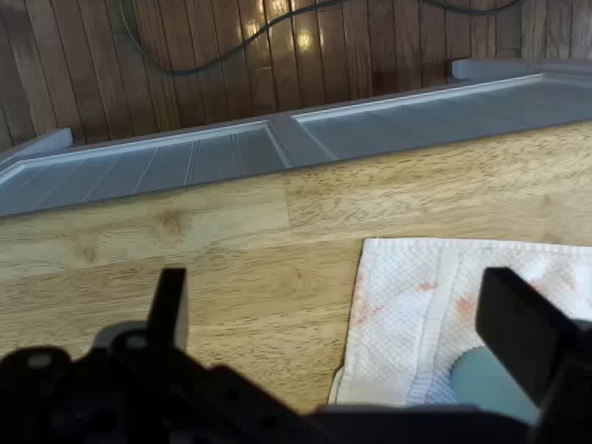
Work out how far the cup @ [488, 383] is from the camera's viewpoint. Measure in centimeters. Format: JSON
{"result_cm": 43.1}
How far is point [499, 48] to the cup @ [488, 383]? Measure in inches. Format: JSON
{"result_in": 45.8}
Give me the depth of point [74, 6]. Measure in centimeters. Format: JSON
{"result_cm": 121.9}
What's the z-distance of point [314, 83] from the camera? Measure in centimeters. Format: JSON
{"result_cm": 136.0}
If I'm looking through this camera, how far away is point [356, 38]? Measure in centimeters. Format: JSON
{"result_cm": 133.8}
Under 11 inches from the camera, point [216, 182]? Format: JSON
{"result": false}
